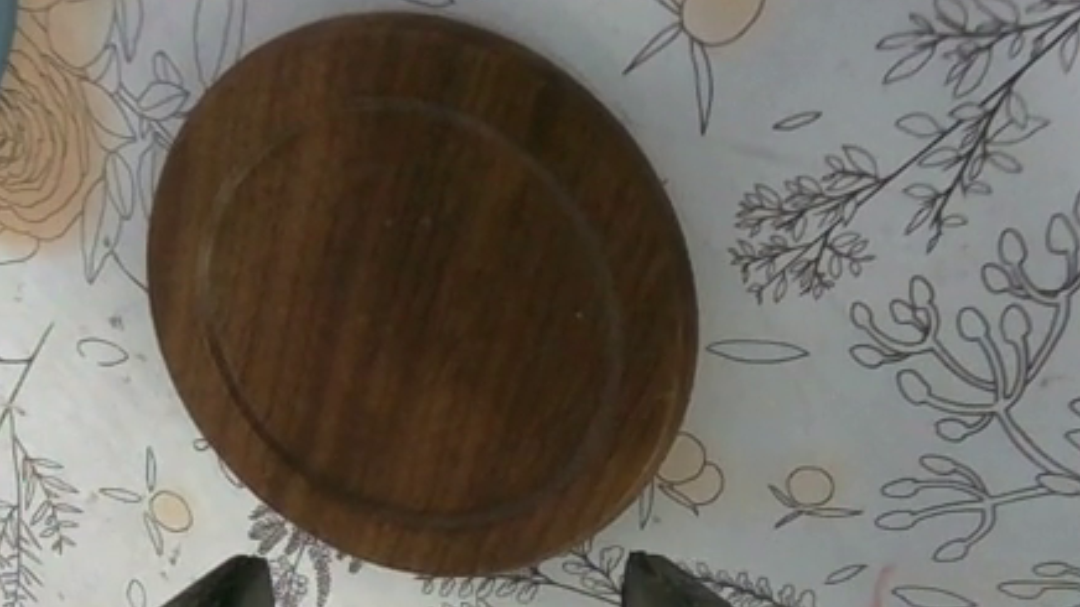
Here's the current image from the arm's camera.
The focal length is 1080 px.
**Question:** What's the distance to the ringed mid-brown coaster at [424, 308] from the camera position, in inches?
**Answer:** That's 6.4 inches.

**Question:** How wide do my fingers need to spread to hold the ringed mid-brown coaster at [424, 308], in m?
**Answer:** 0.089 meters or so.

